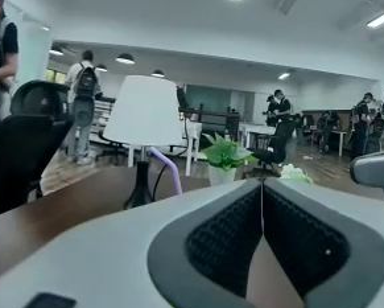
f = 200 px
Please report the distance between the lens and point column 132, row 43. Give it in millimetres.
3814 mm
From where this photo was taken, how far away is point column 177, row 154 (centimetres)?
430.9 cm
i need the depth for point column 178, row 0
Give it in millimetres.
3477 mm
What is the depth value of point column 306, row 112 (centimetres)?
484.6 cm
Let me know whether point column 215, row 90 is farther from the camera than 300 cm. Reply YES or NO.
YES
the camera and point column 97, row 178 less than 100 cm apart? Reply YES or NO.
YES
